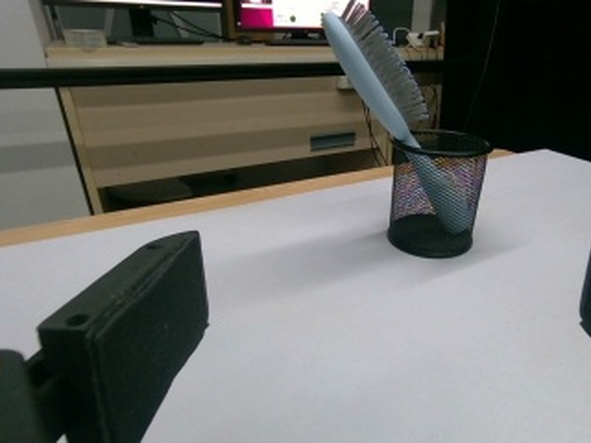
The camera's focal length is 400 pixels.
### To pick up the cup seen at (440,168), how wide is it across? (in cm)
My estimate is 7.5 cm.

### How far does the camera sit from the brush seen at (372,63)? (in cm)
The camera is 30.4 cm from the brush seen at (372,63).

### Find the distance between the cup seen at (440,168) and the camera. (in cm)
I'd say 32.4 cm.

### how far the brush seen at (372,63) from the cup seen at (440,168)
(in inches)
Roughly 3.9 in in a straight line.

